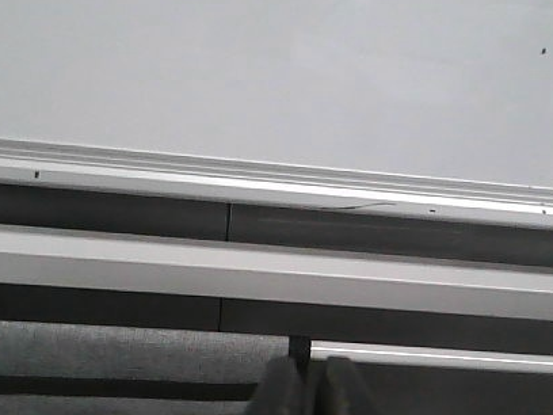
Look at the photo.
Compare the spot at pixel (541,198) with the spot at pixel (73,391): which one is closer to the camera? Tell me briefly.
The spot at pixel (541,198).
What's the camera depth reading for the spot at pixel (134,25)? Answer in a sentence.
I'd say 27.1 centimeters.
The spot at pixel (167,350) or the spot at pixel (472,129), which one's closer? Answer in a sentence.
Pretty sure it's the spot at pixel (472,129).
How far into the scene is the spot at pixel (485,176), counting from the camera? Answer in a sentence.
Its depth is about 29.5 centimeters.
